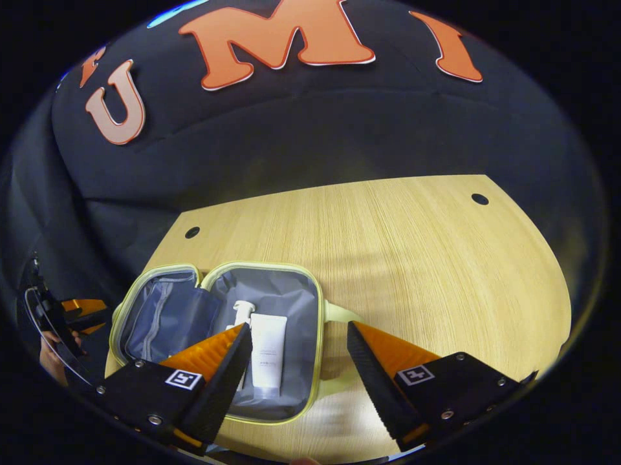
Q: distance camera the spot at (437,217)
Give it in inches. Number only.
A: 16.8
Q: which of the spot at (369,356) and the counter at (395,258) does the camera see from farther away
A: counter at (395,258)
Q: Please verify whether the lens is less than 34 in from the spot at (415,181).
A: Yep.
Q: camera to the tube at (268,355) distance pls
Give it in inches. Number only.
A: 9.7
